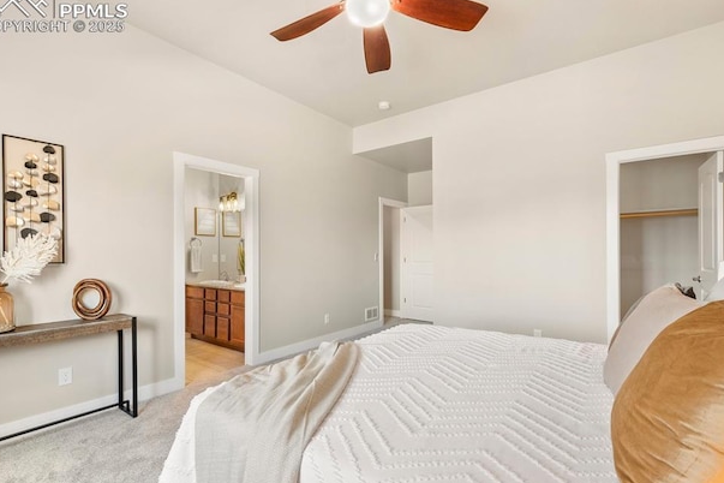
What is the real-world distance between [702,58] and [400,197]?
3775mm

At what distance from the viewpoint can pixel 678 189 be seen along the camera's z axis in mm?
4043

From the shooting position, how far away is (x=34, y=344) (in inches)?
88.2

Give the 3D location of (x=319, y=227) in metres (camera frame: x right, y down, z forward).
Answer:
(-0.52, -0.17, 4.40)

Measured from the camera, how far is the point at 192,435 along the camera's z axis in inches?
47.6

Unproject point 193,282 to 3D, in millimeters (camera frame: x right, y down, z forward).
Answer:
(-2288, 566, 4859)

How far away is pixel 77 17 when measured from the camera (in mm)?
2510

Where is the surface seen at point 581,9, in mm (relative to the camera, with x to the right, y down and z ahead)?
(1558, -1646, 2568)

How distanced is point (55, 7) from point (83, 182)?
115 cm

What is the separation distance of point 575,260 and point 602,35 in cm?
187

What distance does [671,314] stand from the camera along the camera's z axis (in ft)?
3.88

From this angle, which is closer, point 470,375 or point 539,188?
point 470,375

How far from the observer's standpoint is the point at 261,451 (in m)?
1.03

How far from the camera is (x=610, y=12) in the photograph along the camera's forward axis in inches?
103

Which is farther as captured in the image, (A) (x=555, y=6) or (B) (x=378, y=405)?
(A) (x=555, y=6)

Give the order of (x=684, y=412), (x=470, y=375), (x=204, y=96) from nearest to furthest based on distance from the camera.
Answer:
(x=684, y=412), (x=470, y=375), (x=204, y=96)

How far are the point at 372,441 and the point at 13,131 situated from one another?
112 inches

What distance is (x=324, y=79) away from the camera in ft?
11.7

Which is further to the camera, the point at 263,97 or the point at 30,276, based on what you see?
the point at 263,97

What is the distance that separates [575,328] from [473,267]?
1.10 meters

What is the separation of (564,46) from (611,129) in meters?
0.84

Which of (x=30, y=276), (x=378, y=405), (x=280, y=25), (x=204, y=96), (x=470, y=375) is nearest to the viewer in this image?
(x=378, y=405)

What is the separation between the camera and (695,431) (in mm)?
699
